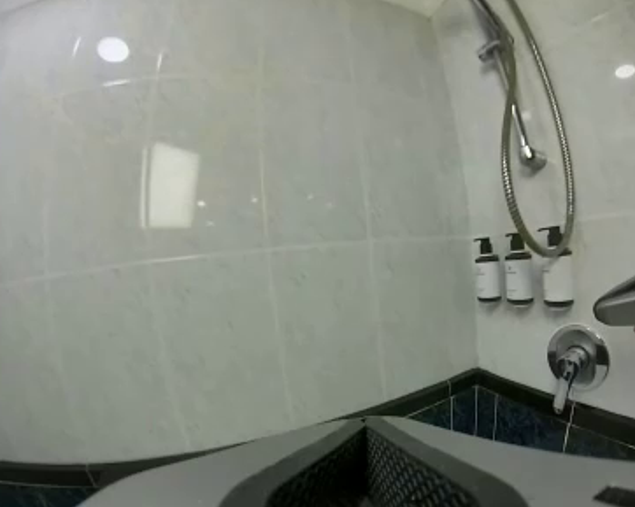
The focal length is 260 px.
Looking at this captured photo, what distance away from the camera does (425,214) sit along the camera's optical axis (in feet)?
2.16

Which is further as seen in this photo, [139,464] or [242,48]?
[242,48]

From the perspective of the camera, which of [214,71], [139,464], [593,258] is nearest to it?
[593,258]

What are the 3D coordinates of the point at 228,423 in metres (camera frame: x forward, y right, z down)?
(0.490, -0.198, 0.351)

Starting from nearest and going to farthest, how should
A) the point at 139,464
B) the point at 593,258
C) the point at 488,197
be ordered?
the point at 593,258
the point at 139,464
the point at 488,197

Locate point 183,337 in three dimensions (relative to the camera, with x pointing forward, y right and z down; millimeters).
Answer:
(489, -267, 158)

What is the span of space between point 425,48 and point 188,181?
2.675 ft

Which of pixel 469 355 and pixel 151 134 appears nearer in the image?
pixel 151 134

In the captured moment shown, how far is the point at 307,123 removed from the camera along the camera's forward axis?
0.59 meters

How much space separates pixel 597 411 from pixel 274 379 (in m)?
0.71

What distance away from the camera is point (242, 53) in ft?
1.86

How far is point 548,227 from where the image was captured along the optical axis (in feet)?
1.50

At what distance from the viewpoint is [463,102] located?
2.208ft

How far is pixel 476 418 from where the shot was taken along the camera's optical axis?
2.173 feet

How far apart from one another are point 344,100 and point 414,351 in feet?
2.17

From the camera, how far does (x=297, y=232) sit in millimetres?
567

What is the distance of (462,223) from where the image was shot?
691 mm

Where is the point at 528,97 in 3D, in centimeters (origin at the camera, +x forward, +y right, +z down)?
(46.6, 47.4, -38.7)

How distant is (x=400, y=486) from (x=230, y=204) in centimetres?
54.2

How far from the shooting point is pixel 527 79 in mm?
460

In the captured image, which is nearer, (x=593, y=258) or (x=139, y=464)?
(x=593, y=258)

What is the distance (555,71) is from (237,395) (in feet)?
3.22

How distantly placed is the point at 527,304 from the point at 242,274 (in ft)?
2.02
